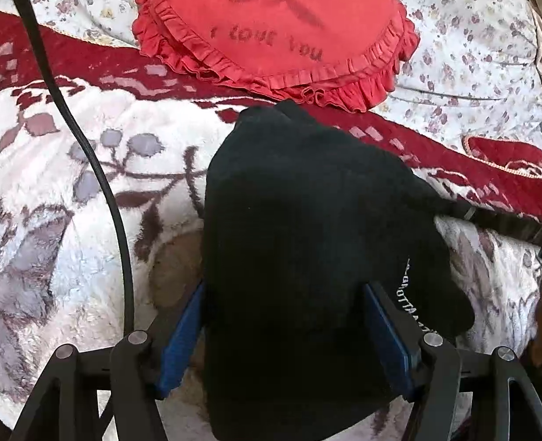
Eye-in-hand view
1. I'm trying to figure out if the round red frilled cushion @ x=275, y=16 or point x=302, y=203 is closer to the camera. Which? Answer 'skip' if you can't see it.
Point x=302, y=203
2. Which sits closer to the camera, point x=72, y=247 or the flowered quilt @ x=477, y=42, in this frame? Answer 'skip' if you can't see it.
Point x=72, y=247
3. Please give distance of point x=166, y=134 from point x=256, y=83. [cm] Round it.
About 14 cm
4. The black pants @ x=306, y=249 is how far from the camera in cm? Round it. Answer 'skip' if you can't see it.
About 12 cm
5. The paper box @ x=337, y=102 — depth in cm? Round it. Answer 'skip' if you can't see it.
skip
